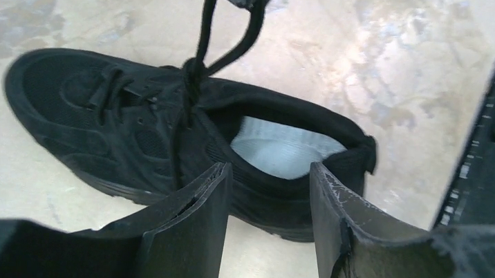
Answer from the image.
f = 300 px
How far to go forward till I'm level with the shoe located at (137, 123)?
1.7 inches.
Do I correct left or right to get aligned with the shoe located at (137, 123)?
Left.
